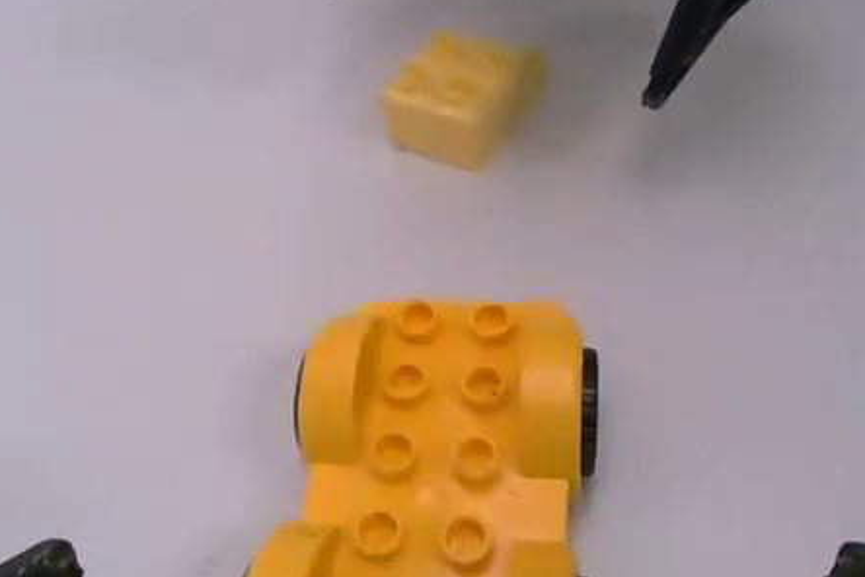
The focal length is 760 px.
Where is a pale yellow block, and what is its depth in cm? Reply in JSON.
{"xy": [462, 92], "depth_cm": 21.7}
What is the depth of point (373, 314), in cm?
16.7
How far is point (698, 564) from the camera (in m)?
0.151
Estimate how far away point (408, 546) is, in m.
0.139
